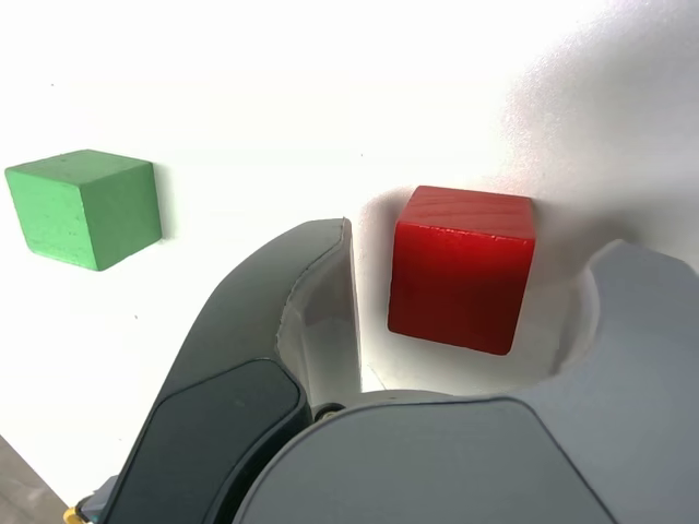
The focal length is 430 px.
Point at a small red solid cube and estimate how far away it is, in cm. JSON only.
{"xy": [460, 266], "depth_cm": 12.6}
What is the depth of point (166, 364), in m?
0.260
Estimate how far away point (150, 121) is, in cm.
18.7
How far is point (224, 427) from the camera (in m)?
0.065
